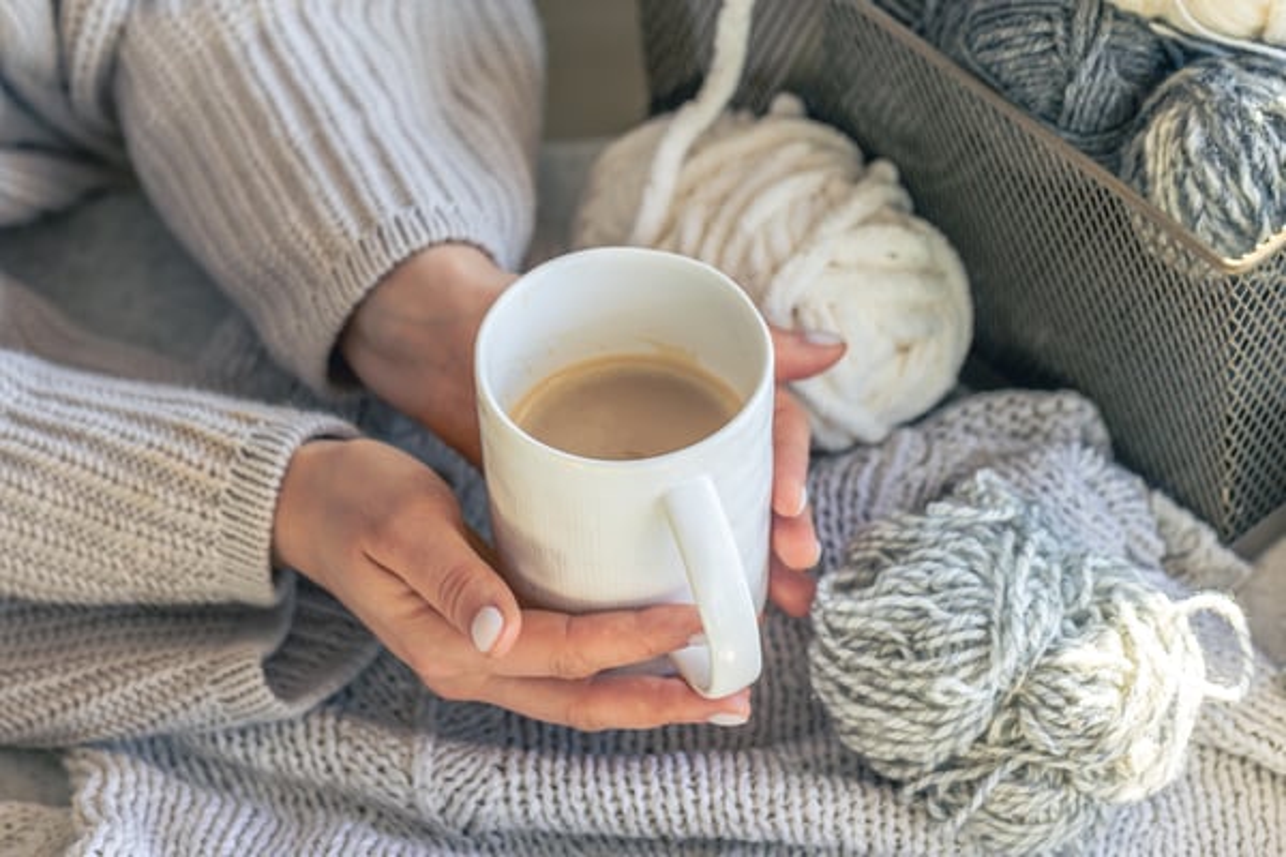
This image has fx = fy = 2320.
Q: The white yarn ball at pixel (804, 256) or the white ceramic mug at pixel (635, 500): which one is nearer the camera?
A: The white ceramic mug.
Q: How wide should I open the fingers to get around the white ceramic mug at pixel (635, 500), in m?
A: 0.076 meters.
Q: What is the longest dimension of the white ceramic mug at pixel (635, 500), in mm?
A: 121 millimeters.
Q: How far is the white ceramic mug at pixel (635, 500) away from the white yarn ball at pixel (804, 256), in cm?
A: 18.1 centimeters.
